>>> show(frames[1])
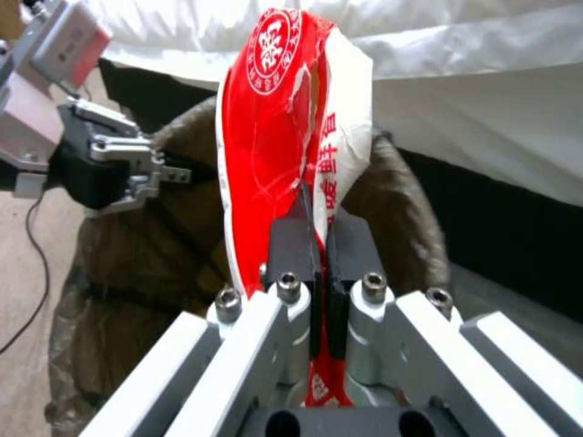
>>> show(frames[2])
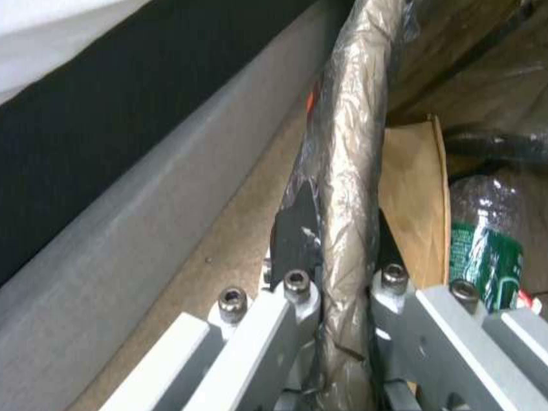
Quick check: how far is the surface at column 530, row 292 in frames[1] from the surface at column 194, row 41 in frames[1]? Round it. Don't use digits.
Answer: Twenty-two inches.
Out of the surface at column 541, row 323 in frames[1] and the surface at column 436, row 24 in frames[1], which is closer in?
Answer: The surface at column 436, row 24 in frames[1].
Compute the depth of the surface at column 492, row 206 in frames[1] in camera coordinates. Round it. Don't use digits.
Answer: Fifteen inches.
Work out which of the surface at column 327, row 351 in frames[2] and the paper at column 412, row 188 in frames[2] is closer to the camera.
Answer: The surface at column 327, row 351 in frames[2].
